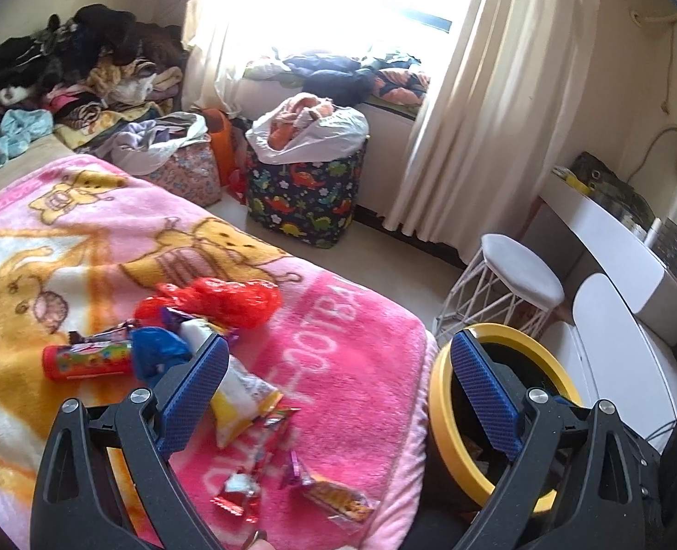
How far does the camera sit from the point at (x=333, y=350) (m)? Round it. 0.29 m
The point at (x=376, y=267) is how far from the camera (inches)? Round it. 52 in
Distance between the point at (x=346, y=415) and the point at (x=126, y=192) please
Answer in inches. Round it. 20 in
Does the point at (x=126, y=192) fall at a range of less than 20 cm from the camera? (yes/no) no
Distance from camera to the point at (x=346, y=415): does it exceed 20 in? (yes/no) no
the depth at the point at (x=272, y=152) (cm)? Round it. 97 cm
